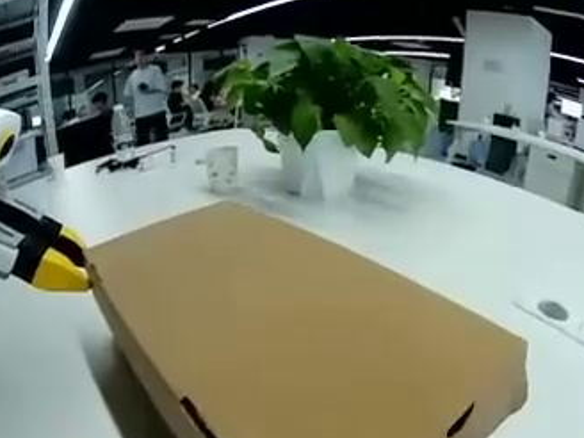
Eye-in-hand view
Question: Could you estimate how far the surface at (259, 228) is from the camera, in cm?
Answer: 28.1 cm

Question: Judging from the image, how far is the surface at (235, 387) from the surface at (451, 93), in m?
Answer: 6.257 m

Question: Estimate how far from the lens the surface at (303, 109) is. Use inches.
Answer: 21.2 in

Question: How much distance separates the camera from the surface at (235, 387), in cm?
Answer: 13.2 cm

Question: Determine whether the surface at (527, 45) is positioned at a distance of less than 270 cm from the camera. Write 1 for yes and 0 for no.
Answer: 0

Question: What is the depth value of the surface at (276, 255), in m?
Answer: 0.237 m

